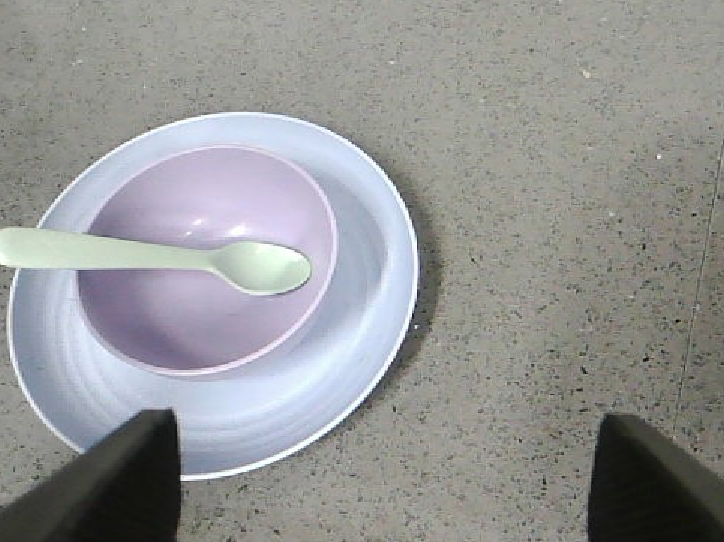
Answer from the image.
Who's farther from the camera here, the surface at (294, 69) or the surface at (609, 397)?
the surface at (294, 69)
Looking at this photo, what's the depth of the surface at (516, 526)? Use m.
Roughly 0.35 m.
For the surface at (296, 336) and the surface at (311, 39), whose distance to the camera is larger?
The surface at (311, 39), I'd say.
